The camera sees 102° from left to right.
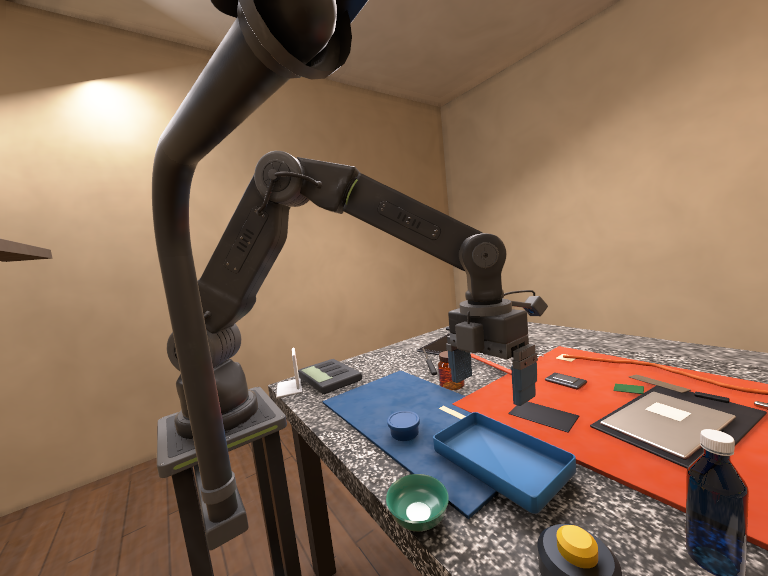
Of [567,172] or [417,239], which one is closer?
[417,239]

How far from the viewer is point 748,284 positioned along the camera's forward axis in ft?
5.965

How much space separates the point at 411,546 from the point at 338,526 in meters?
1.134

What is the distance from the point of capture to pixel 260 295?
238.8cm

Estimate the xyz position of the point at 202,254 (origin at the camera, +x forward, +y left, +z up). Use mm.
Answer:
(2155, 1249, 231)

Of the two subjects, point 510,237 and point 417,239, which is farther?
point 510,237

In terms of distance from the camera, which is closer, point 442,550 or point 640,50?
point 442,550

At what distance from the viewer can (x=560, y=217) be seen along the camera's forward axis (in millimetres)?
2591

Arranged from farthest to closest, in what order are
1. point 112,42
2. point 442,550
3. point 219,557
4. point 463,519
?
point 112,42 > point 219,557 > point 463,519 > point 442,550

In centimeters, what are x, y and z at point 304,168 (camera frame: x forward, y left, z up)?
(47.2, 12.0, 18.0)

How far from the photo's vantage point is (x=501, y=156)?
2927 mm

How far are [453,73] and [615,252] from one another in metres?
2.014

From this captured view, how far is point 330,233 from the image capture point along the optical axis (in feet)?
8.880

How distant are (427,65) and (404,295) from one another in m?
2.023

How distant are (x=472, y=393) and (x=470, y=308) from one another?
1.766 feet

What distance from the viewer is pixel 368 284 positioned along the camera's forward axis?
295.3cm

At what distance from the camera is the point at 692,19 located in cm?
183.2

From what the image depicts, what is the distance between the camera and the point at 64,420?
70.37 inches

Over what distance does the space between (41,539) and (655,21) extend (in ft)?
14.461

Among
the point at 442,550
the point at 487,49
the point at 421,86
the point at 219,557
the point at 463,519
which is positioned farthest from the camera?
the point at 421,86

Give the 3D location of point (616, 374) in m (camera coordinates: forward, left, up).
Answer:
(0.889, -0.660, -0.246)

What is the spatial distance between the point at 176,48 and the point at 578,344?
2855 millimetres

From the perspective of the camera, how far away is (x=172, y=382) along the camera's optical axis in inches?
81.93
